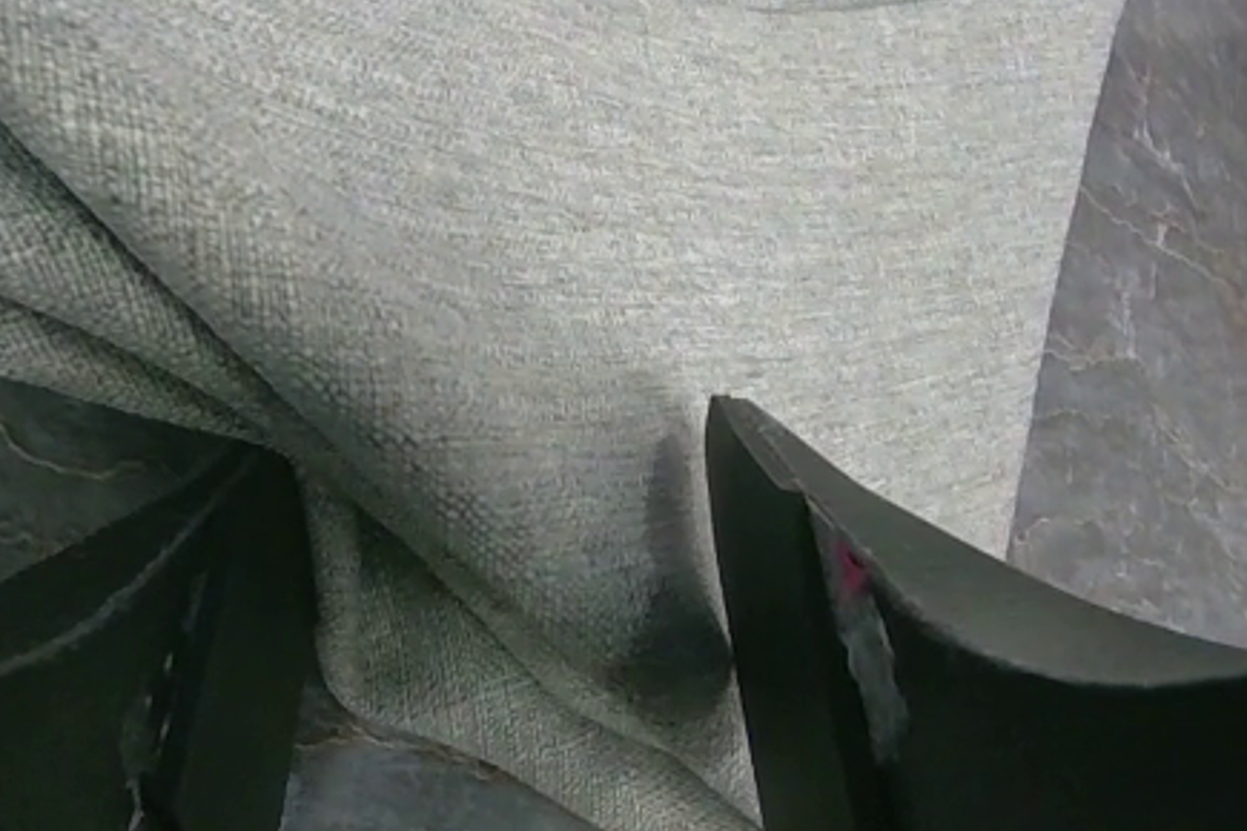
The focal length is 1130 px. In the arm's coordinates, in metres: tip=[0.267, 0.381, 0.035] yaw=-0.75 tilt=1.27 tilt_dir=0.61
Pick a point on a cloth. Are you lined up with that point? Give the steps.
Cloth: at (474, 24)
Where the gripper would land if it went straight down: (516, 425)
Gap right in the picture: about -0.007 m
Gap up in the picture: about 0.059 m
Picture right, in the arm's axes = (cos(yaw), sin(yaw)) = (cos(-0.75), sin(-0.75)) = (0.732, -0.682)
Picture up, in the arm's axes = (-sin(yaw), cos(yaw)) = (0.682, 0.732)
Move = gap right * picture right + gap up * picture up = -0.007 * (0.732, -0.682) + 0.059 * (0.682, 0.732) = (0.035, 0.048) m
Target = tip + move = (0.267, 0.381) + (0.035, 0.048) = (0.302, 0.429) m
Distance to move = sqrt(0.035^2 + 0.048^2) = 0.059 m
Lined up (within 0.02 m)? 0.059 >= 0.02, so no
